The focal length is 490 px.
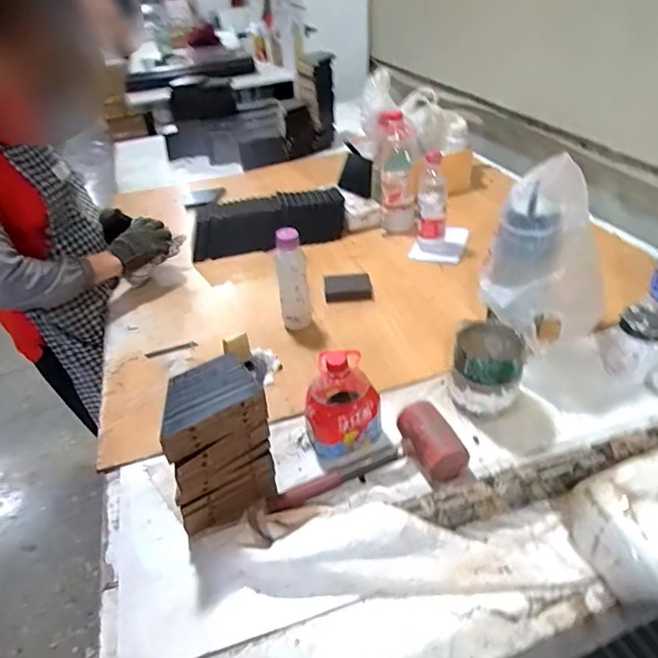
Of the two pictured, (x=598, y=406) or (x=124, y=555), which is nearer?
(x=124, y=555)

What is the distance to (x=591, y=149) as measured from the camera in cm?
124.0

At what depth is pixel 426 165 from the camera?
3.466 ft

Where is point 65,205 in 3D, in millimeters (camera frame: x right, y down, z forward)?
(-540, -253, 990)

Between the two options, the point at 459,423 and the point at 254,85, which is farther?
the point at 254,85

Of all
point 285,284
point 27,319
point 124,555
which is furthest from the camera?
point 27,319

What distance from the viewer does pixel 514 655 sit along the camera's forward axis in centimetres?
51.4

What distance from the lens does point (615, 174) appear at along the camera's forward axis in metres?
1.190

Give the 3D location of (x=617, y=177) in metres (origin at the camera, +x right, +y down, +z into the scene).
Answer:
(0.685, -0.359, 1.187)

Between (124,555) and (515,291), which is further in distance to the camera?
(515,291)

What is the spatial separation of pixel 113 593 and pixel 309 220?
90.2cm

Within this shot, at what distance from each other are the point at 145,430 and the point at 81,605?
0.932 meters

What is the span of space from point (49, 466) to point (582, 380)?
5.734ft

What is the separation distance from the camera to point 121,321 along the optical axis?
101.5cm

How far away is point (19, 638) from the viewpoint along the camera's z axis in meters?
1.310

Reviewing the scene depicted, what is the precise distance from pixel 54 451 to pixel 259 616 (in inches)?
60.33

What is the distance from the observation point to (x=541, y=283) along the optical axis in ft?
2.422

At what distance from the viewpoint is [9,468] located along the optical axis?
5.642 feet

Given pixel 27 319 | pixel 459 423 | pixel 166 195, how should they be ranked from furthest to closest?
pixel 166 195, pixel 27 319, pixel 459 423

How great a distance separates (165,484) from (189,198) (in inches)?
39.51

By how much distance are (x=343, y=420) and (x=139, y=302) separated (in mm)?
616

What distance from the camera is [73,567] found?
4.732 ft

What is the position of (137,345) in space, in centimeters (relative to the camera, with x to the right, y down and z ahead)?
(-38.0, 3.4, 95.9)
